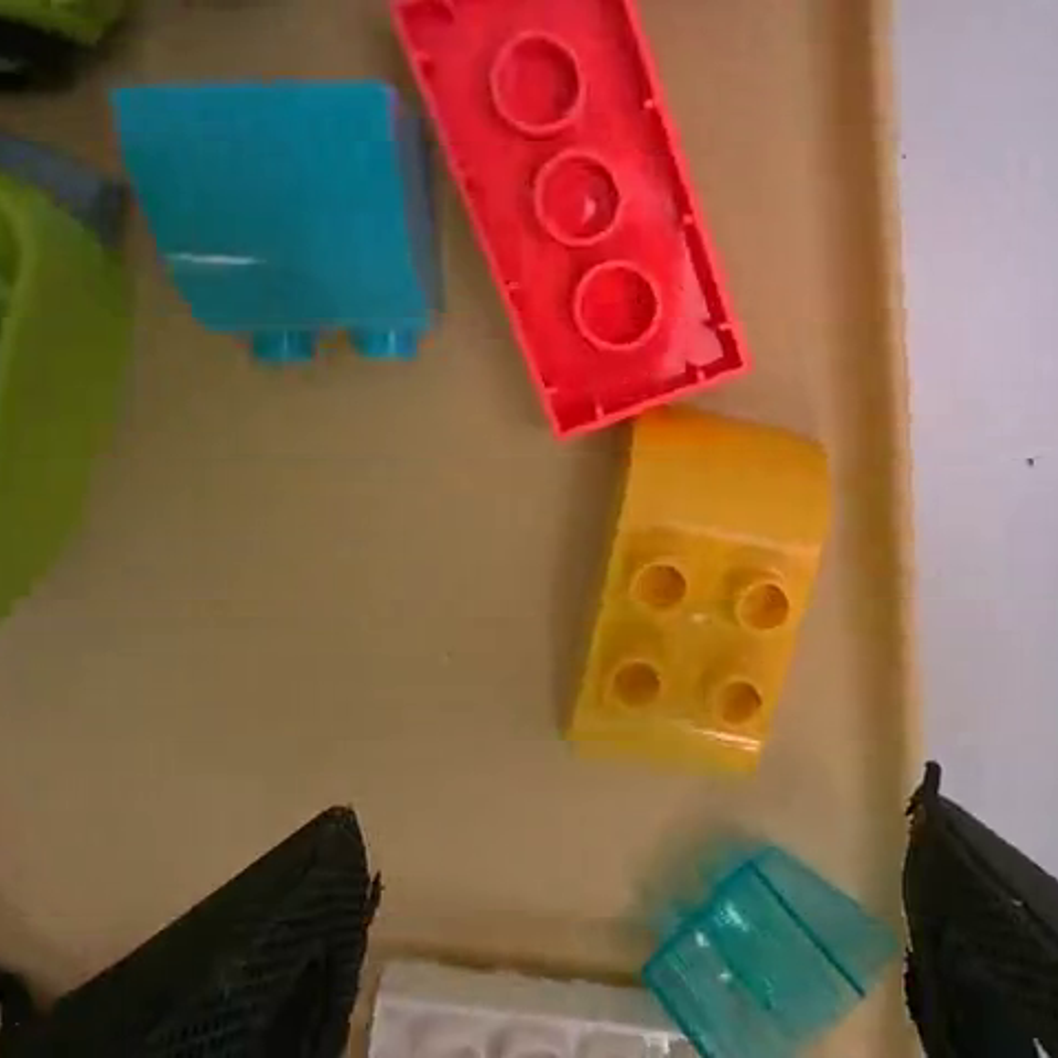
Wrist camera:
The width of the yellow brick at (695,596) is 3.1 centimetres.
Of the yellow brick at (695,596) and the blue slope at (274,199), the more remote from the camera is the yellow brick.
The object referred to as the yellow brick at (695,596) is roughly 5.7 centimetres long.
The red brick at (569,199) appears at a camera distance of 12.2 centimetres.
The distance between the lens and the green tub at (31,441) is 10.8 centimetres.
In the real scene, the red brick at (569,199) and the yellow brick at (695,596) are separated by 6.1 centimetres, point to point.
